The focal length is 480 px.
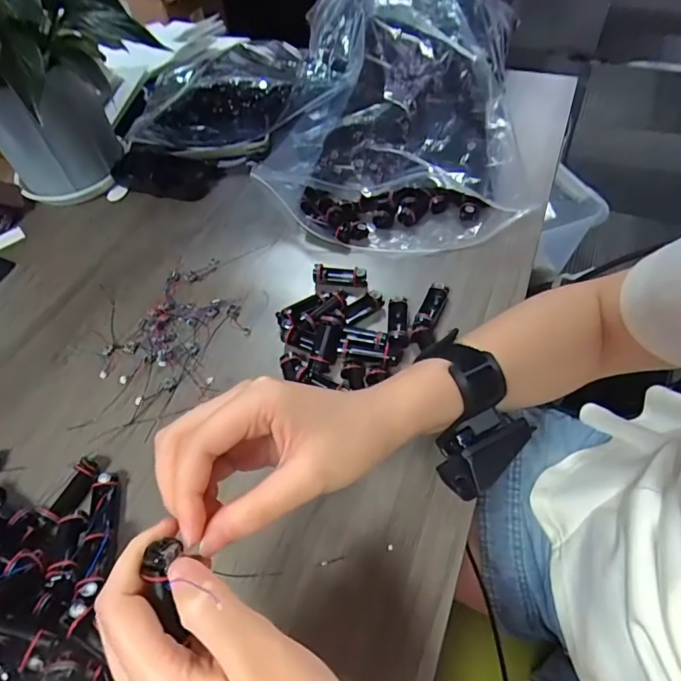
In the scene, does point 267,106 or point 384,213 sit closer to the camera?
point 384,213

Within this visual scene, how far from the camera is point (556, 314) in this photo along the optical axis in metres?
0.339

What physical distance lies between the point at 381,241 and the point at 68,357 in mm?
311

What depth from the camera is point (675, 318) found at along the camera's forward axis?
0.900 feet

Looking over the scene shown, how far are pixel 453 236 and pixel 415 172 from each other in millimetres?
72

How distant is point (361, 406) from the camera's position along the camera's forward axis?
25.5 centimetres

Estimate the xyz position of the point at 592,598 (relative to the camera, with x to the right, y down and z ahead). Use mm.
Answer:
(190, 194, 368)

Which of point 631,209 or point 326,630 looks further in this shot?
point 631,209

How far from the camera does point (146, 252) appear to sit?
504 mm

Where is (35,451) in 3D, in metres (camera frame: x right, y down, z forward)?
(-0.236, 0.086, 0.373)

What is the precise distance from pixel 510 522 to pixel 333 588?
227 mm

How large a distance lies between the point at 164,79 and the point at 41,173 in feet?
0.709

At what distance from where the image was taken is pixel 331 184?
1.664 ft

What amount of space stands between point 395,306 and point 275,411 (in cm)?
22.3

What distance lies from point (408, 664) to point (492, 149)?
442 millimetres

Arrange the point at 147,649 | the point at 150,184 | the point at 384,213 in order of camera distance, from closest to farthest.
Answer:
the point at 147,649
the point at 384,213
the point at 150,184

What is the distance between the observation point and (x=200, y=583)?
184mm

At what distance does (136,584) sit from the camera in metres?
0.196

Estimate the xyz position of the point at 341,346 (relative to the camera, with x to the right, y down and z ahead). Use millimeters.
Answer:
(1, 5, 403)

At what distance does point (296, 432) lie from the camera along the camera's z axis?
0.227m

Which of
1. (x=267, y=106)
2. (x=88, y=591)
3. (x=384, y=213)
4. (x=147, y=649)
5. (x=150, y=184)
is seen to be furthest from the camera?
(x=267, y=106)

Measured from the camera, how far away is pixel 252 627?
18.2cm
